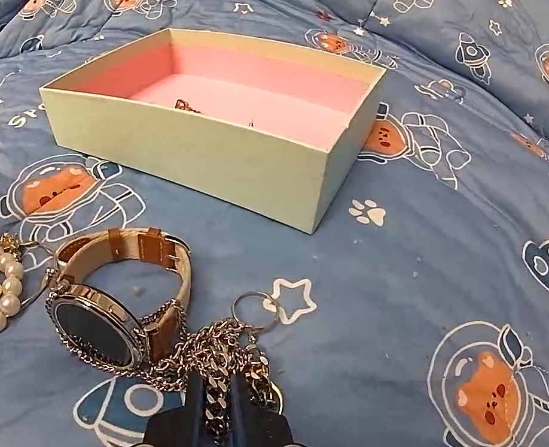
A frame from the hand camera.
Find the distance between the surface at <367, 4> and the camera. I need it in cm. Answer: 43.1 cm
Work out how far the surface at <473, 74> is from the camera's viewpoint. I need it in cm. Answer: 39.5 cm
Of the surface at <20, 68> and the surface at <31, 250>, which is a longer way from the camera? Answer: The surface at <20, 68>
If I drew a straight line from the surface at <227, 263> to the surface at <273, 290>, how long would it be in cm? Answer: 2.5 cm
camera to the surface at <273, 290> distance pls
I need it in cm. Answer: 15.6 cm
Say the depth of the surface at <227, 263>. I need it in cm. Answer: 16.5 cm
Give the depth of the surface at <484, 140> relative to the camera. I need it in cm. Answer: 26.2 cm
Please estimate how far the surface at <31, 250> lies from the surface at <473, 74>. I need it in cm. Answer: 49.5 cm
